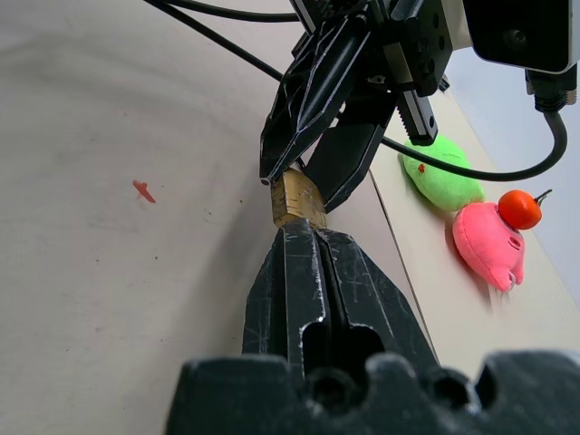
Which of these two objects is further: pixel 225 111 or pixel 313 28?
pixel 225 111

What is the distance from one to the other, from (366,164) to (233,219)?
9.0cm

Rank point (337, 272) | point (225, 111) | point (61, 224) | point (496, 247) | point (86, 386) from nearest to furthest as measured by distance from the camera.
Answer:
point (337, 272) → point (86, 386) → point (61, 224) → point (225, 111) → point (496, 247)

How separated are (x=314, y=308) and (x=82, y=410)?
4.46 inches

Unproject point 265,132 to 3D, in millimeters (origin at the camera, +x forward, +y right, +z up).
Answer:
(131, -8, 31)

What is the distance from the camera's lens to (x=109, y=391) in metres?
0.133

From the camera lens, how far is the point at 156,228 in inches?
7.05

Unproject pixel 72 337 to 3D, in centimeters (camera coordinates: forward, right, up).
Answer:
(13.5, -8.2, -4.6)

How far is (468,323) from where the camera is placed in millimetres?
310

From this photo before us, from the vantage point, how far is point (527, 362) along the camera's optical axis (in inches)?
1.92

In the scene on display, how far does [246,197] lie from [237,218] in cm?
1.9

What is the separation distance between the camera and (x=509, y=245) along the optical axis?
0.346m

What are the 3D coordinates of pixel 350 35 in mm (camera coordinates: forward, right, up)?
(128, 22, 66)

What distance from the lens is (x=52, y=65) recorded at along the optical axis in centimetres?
19.1

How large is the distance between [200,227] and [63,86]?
0.344 feet

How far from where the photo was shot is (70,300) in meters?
0.140

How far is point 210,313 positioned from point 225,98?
0.162 m

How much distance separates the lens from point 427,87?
0.152 meters

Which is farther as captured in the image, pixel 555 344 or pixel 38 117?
pixel 555 344

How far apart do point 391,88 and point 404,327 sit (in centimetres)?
13.0

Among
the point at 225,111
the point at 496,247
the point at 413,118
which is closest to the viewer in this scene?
the point at 413,118

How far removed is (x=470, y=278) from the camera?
1.161 ft

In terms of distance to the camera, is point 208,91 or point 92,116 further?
point 208,91
